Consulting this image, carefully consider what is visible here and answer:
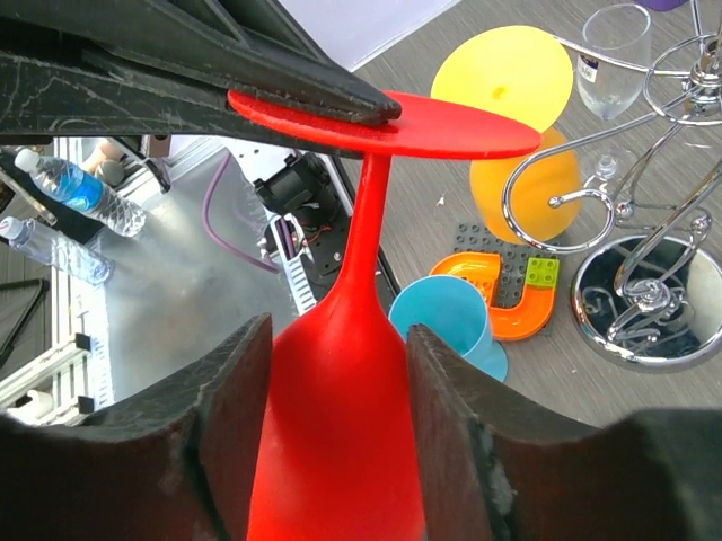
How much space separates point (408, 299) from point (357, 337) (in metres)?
0.307

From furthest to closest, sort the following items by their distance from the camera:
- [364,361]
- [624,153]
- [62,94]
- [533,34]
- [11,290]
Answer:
1. [11,290]
2. [624,153]
3. [533,34]
4. [364,361]
5. [62,94]

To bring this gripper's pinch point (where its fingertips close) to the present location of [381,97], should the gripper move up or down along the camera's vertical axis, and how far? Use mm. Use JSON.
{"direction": "up", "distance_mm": 59}

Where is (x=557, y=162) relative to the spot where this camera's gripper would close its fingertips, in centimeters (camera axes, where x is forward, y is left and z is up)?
(18.0, -13.9, 8.9)

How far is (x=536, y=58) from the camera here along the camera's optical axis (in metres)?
0.261

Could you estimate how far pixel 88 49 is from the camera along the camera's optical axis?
4.38 inches

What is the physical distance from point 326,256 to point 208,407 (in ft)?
1.981

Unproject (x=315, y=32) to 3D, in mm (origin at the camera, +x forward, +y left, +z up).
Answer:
(822, 78, 404)

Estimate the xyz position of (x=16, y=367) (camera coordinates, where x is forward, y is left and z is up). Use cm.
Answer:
(212.0, 154.1, -43.7)

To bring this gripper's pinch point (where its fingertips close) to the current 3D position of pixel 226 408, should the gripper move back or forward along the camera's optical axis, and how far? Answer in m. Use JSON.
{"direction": "back", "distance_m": 0.062}

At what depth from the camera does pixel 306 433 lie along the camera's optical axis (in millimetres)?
138

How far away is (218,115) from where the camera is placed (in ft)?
0.378

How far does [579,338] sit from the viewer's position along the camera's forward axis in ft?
1.705

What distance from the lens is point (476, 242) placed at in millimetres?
599

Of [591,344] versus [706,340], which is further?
[591,344]

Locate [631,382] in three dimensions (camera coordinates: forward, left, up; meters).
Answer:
(0.484, -0.266, -0.111)

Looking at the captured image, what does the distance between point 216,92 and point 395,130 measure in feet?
0.141

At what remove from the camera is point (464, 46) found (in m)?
0.281

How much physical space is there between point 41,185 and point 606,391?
805 millimetres

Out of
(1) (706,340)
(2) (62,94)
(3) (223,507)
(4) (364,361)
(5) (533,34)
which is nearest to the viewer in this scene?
(3) (223,507)

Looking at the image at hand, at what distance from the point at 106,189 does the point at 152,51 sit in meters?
0.804

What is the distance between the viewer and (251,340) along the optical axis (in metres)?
0.119

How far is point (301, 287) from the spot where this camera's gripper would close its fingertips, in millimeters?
538

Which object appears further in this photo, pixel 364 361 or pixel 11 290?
pixel 11 290

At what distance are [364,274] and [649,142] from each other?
1.872ft

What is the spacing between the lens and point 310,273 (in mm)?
685

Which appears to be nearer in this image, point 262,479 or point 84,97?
point 84,97
